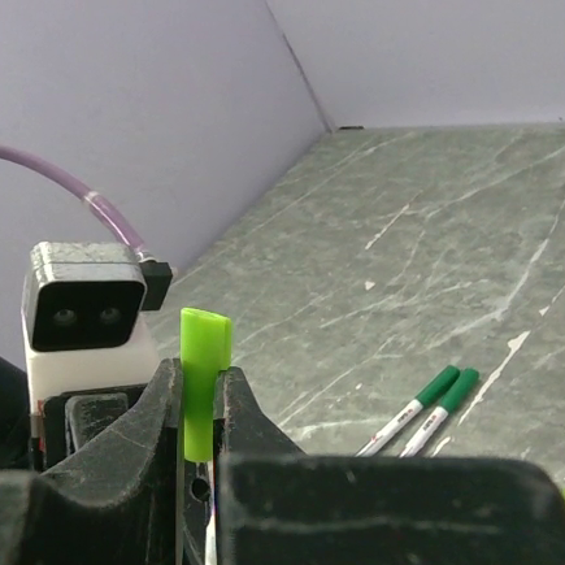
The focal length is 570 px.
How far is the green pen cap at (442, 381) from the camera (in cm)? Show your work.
True span ≈ 4.2 cm
Opposite edges: (421, 402), (458, 368)
Span in pixels = √((458 − 421)² + (402 − 368)²) = 50 px
Depth = focal length × true span / span in pixels = 570 × 4.2 / 50 = 47.9 cm
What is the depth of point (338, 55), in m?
0.821
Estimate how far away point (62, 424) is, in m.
0.215
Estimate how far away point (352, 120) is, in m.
0.910
